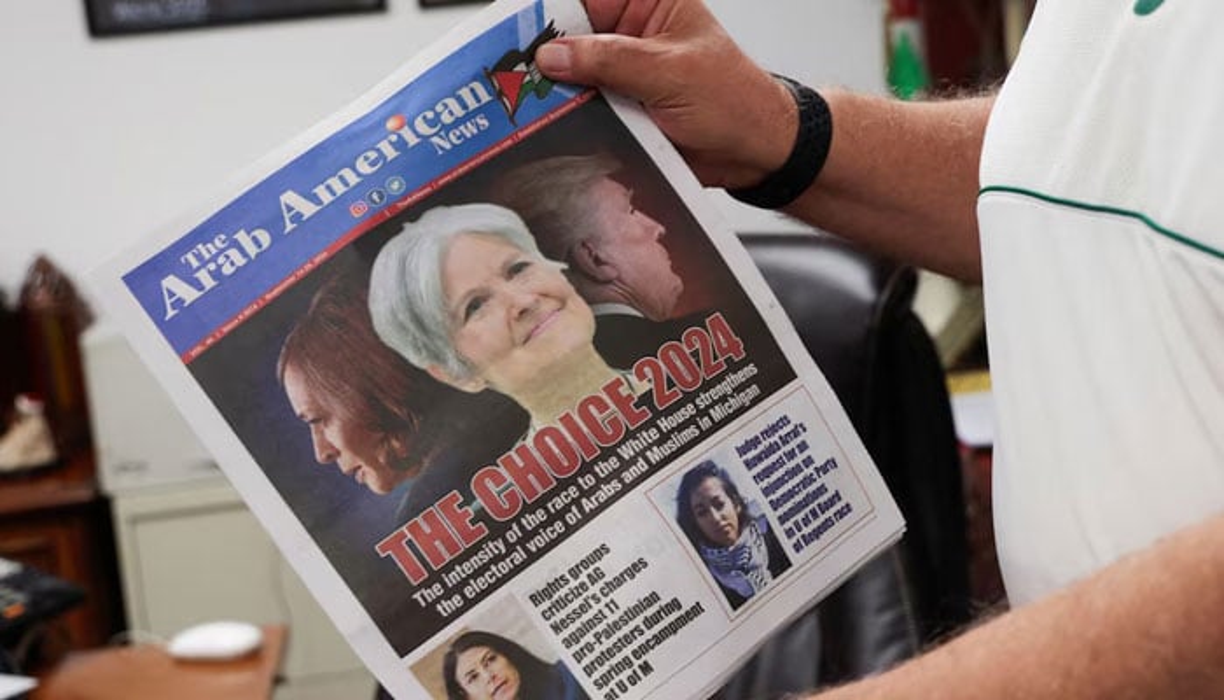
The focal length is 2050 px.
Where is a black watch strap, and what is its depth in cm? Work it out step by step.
Position in the image: (799, 153)
Edge pixels: (770, 207), (822, 98)
Size in pixels = sqrt((822 - 770)^2 + (207 - 98)^2) = 121 px
Real size: about 6.5 cm
Distance = focal length * real size / size in pixels = 2050 * 6.5 / 121 = 110.1 cm
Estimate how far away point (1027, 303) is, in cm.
85.5
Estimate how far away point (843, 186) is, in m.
1.12
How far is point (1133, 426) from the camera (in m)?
0.83
